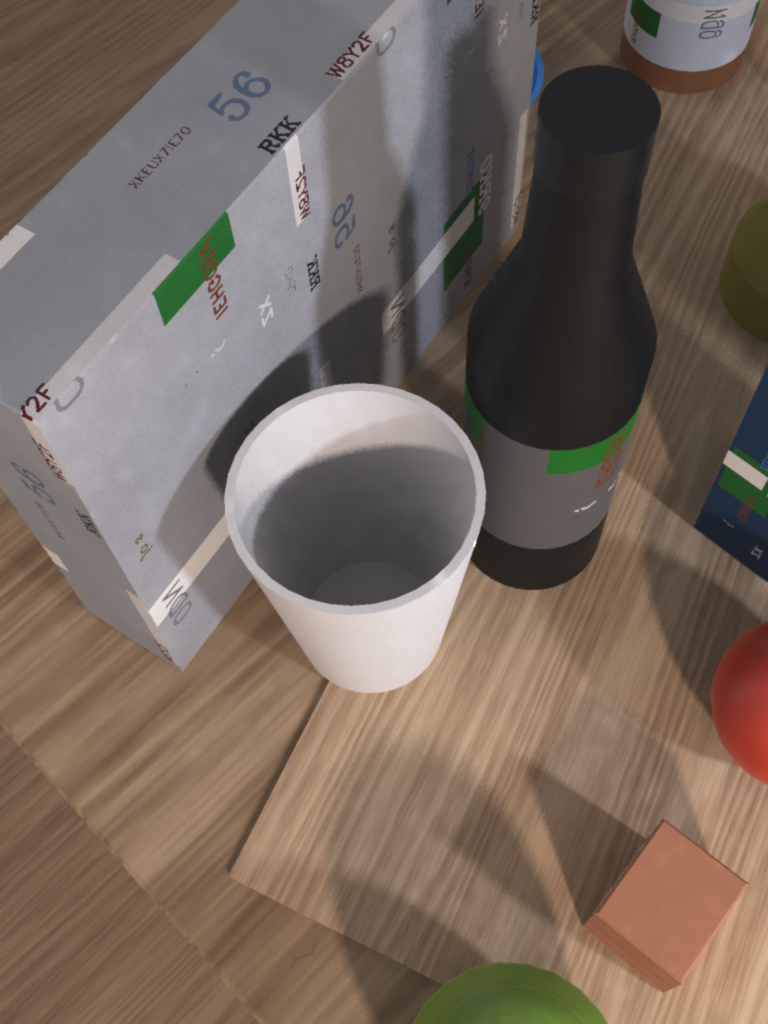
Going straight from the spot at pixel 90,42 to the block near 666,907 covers 1549 millimeters.
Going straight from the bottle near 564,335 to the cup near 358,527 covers 150 millimeters.
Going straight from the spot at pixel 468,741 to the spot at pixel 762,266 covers 244 millimeters.
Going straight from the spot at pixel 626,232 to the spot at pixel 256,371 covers 139 millimeters.
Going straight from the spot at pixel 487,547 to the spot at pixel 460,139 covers 160 millimeters.
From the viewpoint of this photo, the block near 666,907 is 382 millimeters away.
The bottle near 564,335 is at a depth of 333 millimeters.
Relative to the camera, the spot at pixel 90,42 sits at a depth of 1614 millimeters.
